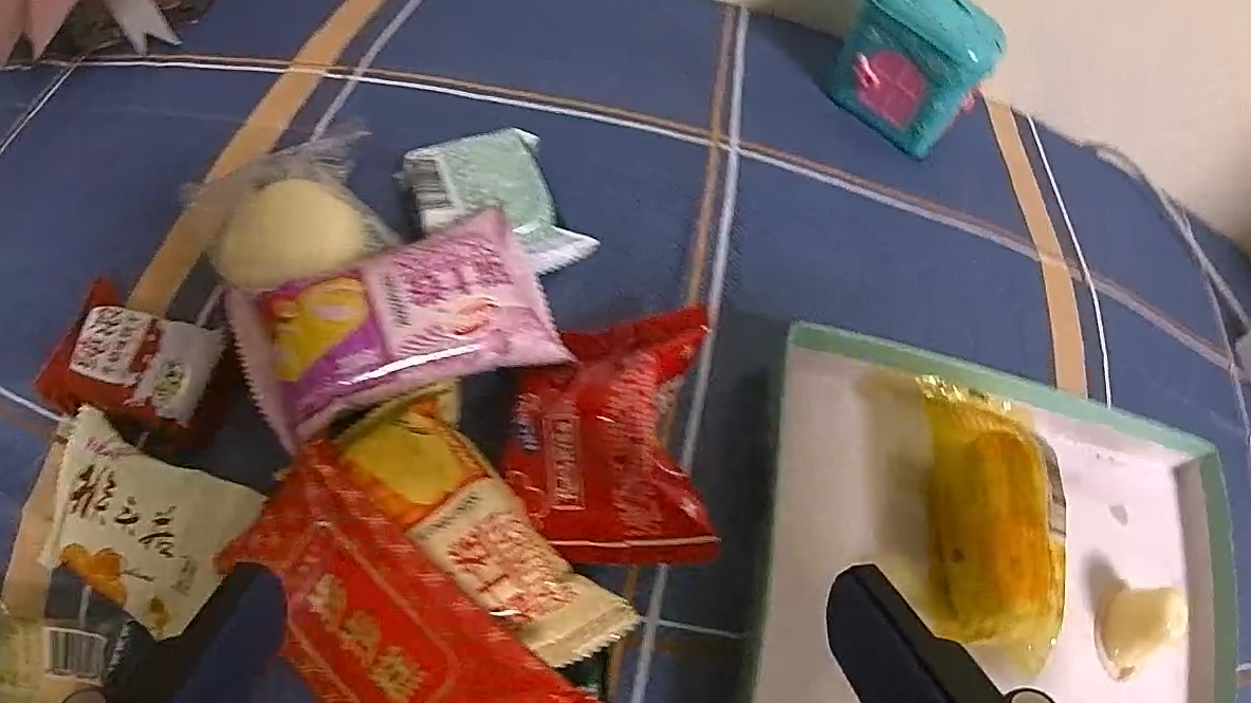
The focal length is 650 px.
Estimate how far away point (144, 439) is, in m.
0.200
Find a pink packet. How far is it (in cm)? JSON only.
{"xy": [408, 315], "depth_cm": 19.3}
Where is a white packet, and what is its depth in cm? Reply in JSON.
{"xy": [133, 516], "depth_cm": 18.4}
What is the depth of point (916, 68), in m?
0.270
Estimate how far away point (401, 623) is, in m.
0.155
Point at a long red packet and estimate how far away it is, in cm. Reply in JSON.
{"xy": [408, 643], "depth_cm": 15.3}
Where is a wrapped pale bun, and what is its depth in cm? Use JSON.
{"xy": [287, 230], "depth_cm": 21.5}
